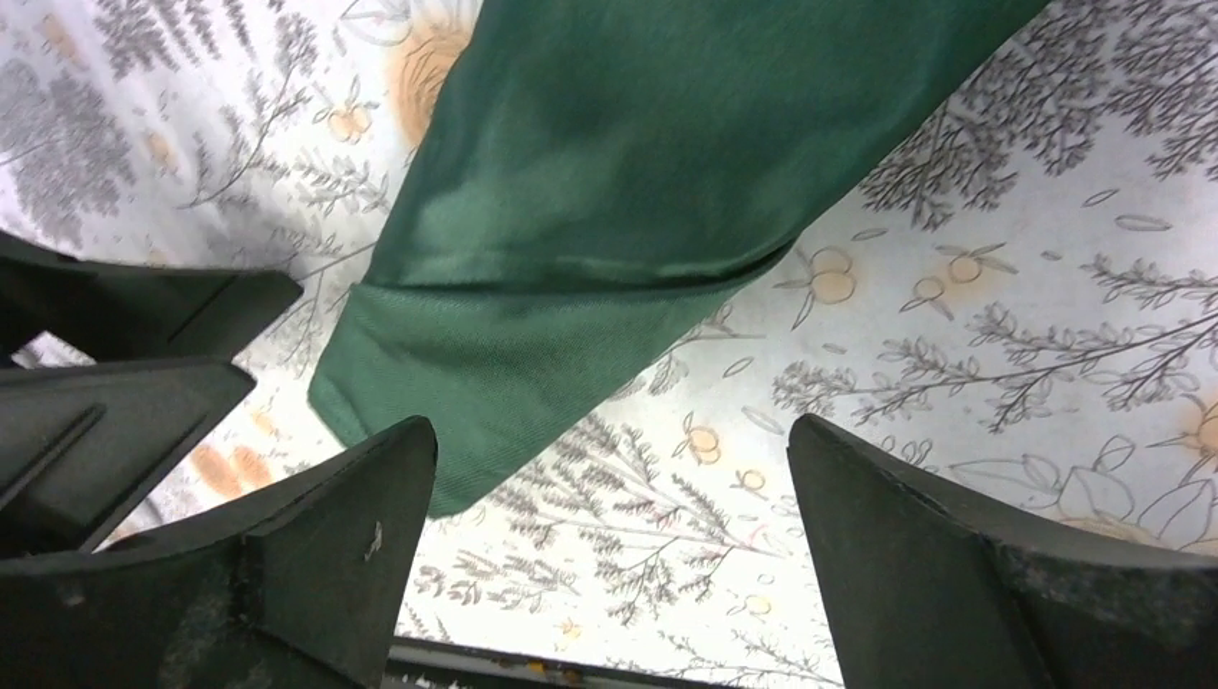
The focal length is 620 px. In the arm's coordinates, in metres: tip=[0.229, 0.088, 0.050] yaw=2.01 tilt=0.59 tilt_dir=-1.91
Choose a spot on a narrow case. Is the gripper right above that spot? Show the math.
Narrow case: at (603, 187)
Spot straight below the gripper: (680, 346)
Offset right in the image ~ -0.015 m
Offset up in the image ~ 0.051 m
Image right, in the arm's axes = (cos(yaw), sin(yaw)) = (cos(2.01), sin(2.01)) = (-0.425, 0.905)
Image up, in the arm's axes = (-sin(yaw), cos(yaw)) = (-0.905, -0.425)
Move = offset right * image right + offset up * image up = -0.015 * (-0.425, 0.905) + 0.051 * (-0.905, -0.425) = (-0.040, -0.035) m
New position = tip + move = (0.229, 0.088) + (-0.040, -0.035) = (0.189, 0.053) m
Length of the move = sqrt((-0.040)**2 + (-0.035)**2) = 0.053 m
Lined up (within 0.02 m)? 0.053 >= 0.02, so no
